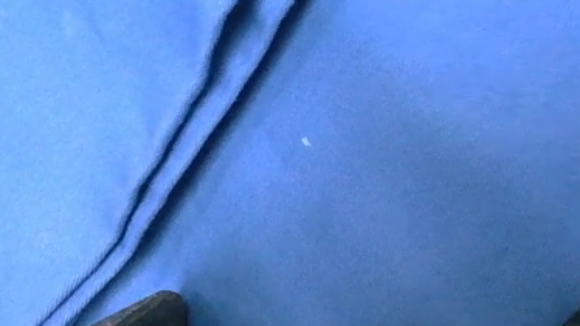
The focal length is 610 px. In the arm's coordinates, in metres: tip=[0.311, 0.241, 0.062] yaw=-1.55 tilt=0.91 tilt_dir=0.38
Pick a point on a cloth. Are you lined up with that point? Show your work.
Cloth: pixel (374, 104)
Where the gripper would land if it went straight down: (348, 302)
Gap right in the image ≈ 0.018 m
Gap up in the image ≈ 0.043 m
Image right, in the arm's axes = (cos(yaw), sin(yaw)) = (cos(-1.55), sin(-1.55)) = (0.021, -1.000)
Image up, in the arm's axes = (-sin(yaw), cos(yaw)) = (1.000, 0.021)
Move = gap right × image right + gap up × image up = 0.018 × (0.021, -1.000) + 0.043 × (1.000, 0.021) = (0.043, -0.017) m
Target = tip + move = (0.311, 0.241) + (0.043, -0.017) = (0.354, 0.224) m
Length of the move = √(0.043² + (-0.017)²) = 0.046 m
Lined up (within 0.02 m)? 0.046 ≥ 0.02, so no
